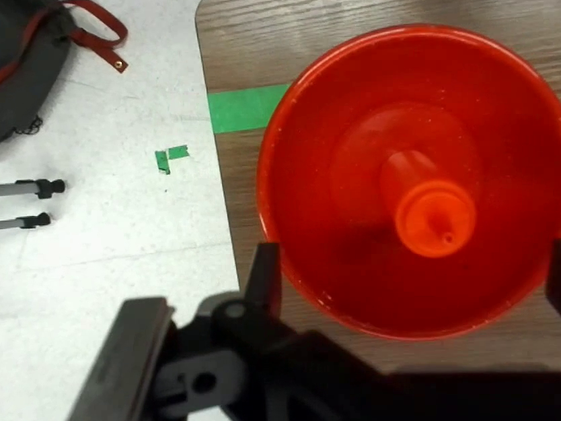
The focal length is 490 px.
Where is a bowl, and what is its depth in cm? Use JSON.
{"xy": [314, 184], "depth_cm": 29.1}
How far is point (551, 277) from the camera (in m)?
0.162
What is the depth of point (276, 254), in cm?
14.6
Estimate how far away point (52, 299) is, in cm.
108.8
